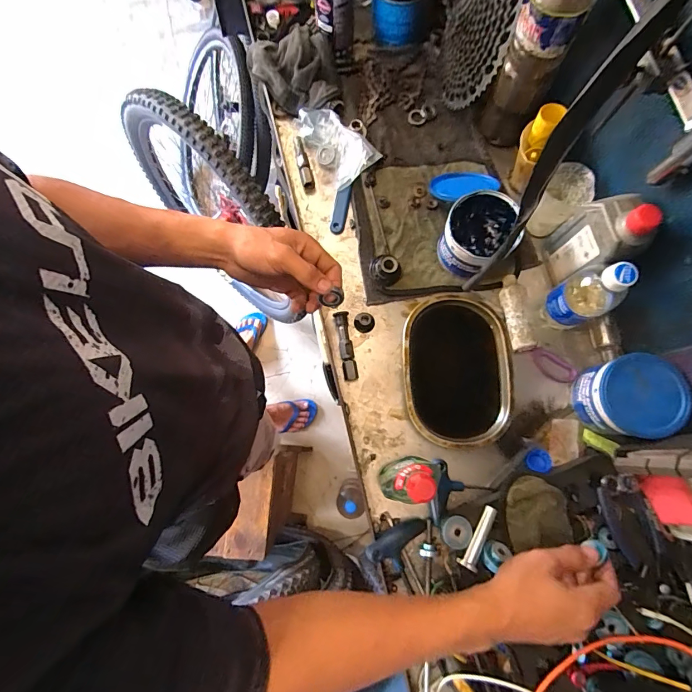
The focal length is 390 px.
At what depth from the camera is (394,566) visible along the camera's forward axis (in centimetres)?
52.5

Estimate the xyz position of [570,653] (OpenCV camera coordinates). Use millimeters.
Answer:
(256, 350, 443)

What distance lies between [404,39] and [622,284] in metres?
0.574

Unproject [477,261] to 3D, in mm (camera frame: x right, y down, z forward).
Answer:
(180, -117, 534)

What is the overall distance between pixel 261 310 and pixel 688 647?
130.2 cm

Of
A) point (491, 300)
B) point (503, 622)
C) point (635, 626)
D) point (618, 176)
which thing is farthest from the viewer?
point (491, 300)

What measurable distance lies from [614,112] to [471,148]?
9.35 inches

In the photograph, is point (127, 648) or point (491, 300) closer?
point (127, 648)

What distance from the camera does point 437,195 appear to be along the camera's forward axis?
614 mm

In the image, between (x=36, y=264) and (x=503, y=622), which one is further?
(x=503, y=622)

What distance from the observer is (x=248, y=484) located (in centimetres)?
96.3

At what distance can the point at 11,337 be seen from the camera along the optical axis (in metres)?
0.194

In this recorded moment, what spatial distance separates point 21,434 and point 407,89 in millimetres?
754

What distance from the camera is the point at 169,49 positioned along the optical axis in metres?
1.831

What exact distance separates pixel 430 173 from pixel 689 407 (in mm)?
491

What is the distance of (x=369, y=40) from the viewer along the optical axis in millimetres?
706

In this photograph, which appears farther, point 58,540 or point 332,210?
point 332,210

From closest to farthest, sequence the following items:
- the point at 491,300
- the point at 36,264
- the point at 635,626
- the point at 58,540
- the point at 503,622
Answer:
the point at 58,540 < the point at 36,264 < the point at 503,622 < the point at 635,626 < the point at 491,300

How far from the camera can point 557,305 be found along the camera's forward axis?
21.12 inches

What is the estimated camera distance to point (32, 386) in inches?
7.63

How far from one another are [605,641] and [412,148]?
2.394ft

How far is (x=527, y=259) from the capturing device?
61.9 cm

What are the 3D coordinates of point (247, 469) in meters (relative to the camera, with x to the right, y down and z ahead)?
(-0.157, 0.198, 0.622)
